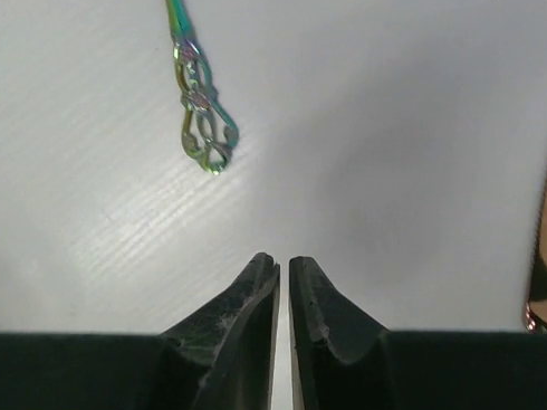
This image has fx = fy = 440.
| point <339, 228> distance from lens | 21.2 cm. |
| direct distance point <339, 228>–point <116, 73> | 12.6 cm. |
| point-to-point distance point <473, 222>–point <284, 326> | 10.8 cm. |
| direct distance point <3, 132>–point <84, 327> | 10.3 cm. |
| measured depth of point <3, 132> | 20.9 cm. |
| point <116, 73> distance to camera | 20.2 cm. |
